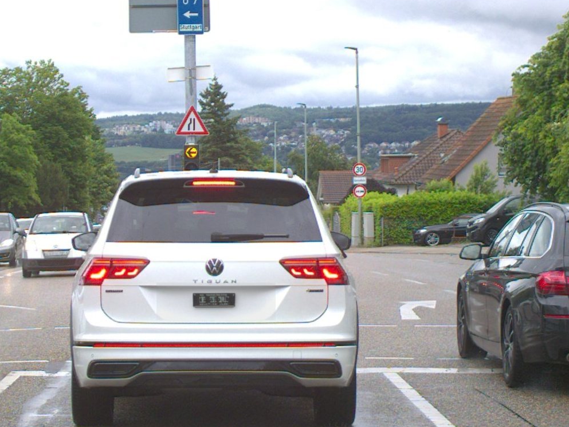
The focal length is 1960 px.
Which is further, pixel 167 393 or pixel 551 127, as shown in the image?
pixel 551 127

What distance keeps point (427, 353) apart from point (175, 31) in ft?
98.9

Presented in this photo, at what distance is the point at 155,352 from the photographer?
38.1 feet

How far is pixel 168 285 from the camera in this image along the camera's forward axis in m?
11.7

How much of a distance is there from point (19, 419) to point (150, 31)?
117 ft

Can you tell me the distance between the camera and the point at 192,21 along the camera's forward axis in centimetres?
4778

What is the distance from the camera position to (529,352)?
15285 millimetres

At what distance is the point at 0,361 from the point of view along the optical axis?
1833cm

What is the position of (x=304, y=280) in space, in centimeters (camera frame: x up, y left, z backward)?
(-40, -12, -1171)

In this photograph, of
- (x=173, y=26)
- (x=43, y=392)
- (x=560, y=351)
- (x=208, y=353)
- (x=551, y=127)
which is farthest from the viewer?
(x=551, y=127)

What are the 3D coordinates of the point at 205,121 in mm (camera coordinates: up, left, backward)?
(2253, 1941, -48126)

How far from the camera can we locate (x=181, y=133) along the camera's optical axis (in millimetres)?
48083

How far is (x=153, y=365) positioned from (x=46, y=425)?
1.43 meters

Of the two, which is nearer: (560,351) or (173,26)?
(560,351)

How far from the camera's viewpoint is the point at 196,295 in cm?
1169

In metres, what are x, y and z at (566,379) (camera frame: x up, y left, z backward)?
(-1.35, -2.30, -16.12)

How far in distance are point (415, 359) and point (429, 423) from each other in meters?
5.57

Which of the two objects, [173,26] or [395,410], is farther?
[173,26]

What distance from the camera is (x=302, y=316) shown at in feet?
38.6

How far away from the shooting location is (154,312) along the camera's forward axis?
1172cm

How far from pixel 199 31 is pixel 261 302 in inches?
1447

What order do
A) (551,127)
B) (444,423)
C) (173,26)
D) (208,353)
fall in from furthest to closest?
(551,127) > (173,26) > (444,423) > (208,353)

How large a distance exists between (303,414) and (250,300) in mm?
752
